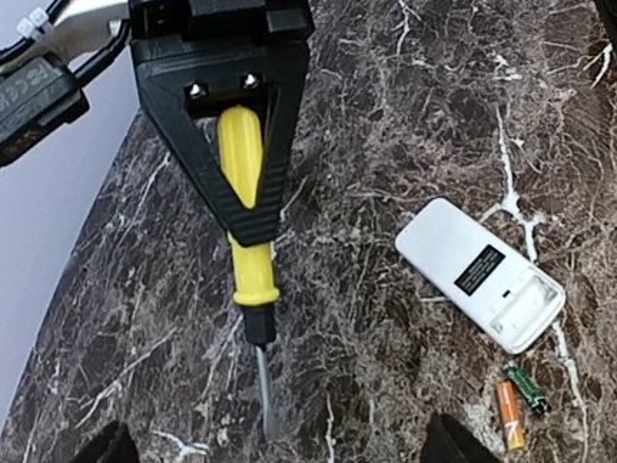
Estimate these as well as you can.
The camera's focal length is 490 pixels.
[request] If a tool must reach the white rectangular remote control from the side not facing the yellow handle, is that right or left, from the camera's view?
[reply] Right.
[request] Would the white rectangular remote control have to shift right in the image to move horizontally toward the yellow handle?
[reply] No.
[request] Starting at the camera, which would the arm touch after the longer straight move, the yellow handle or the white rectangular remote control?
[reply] The white rectangular remote control.
